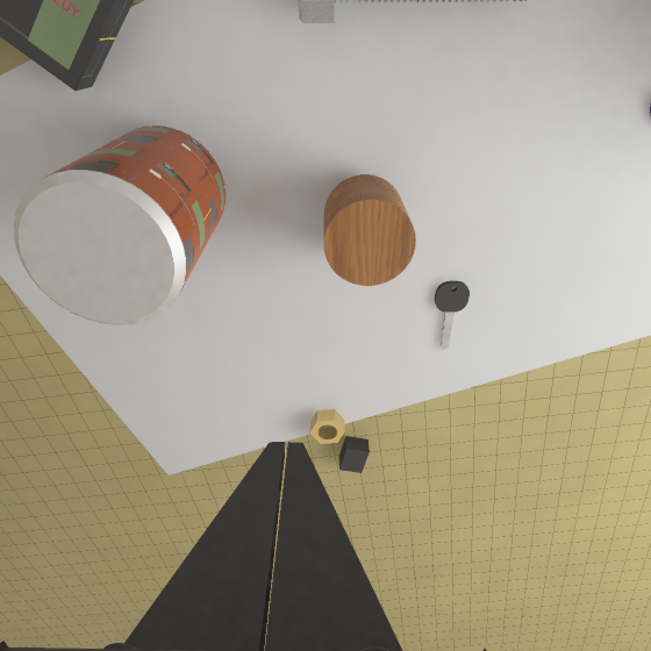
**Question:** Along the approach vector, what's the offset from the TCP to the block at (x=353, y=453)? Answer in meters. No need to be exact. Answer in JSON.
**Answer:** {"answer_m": 0.20}

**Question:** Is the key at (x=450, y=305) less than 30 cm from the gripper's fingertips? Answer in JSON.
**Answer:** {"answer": true}

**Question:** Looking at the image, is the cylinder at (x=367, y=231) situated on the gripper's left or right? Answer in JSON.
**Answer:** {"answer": "right"}

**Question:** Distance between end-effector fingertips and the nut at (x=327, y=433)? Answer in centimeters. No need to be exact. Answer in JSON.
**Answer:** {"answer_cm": 29}

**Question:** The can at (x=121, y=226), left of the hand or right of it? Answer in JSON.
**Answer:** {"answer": "left"}

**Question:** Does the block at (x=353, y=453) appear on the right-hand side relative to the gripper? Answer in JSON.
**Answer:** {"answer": true}

